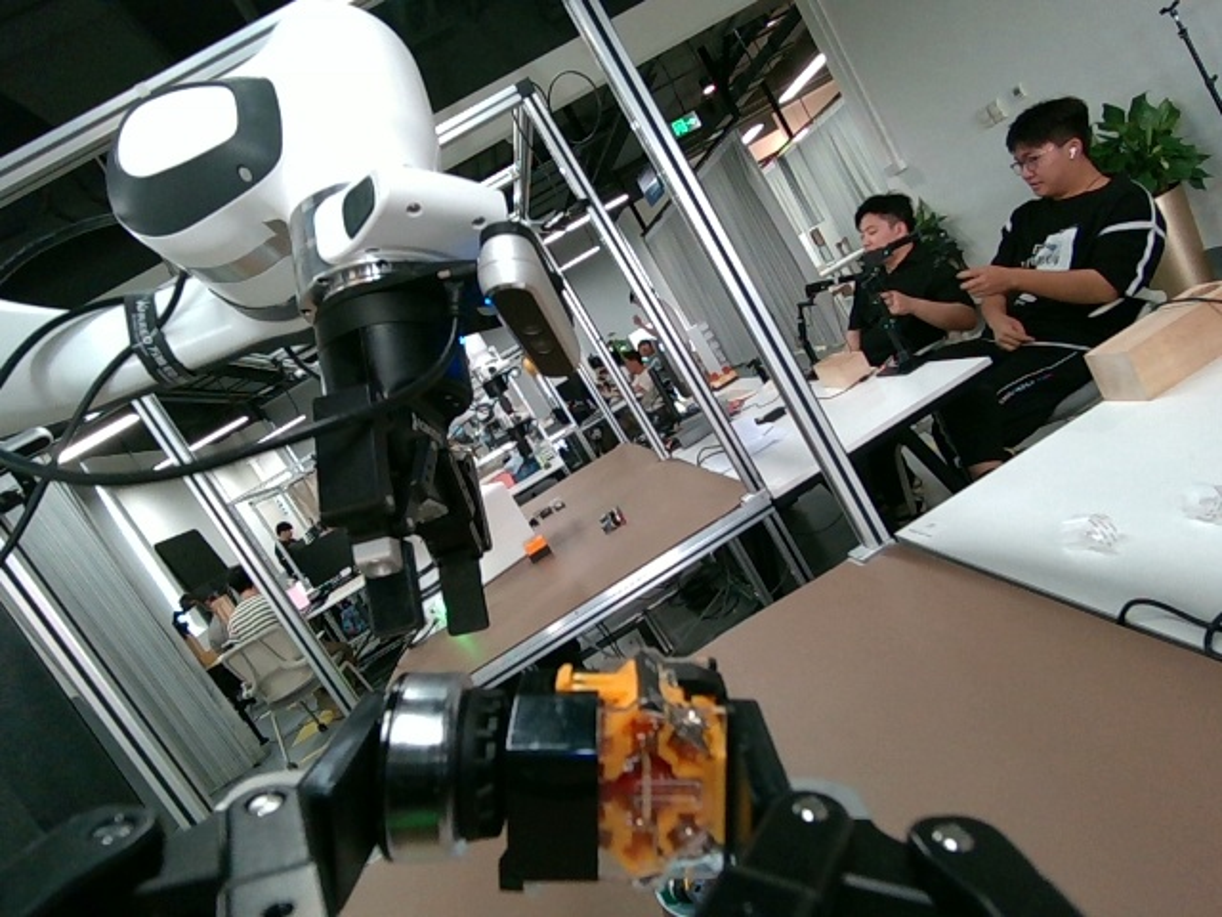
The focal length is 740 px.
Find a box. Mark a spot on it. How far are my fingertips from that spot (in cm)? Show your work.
Where the fingertips would meet: pixel (566, 730), depth ≈ 16.4 cm
Box: pixel (1173, 342), depth ≈ 122.8 cm
Ahead = object depth − fingertip depth = 122.8 − 16.4 = 106.4 cm
Right of the fingertips ≈ 94.7 cm
Down from the fingertips ≈ -25.9 cm
Total distance = √(ahead² + right² + down²) = √(106.4² + 94.7² + (-25.9)²) = 144.8 cm
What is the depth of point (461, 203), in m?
0.313
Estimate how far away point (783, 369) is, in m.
1.226
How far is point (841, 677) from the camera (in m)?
0.970
